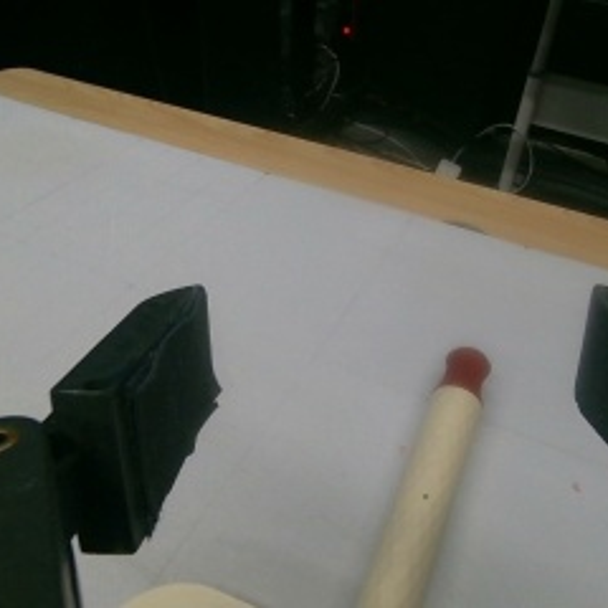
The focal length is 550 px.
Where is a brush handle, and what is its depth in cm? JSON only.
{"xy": [399, 576], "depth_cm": 18.5}
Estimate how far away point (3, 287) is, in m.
0.313
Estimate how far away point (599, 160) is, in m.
1.831
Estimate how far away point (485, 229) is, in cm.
41.1
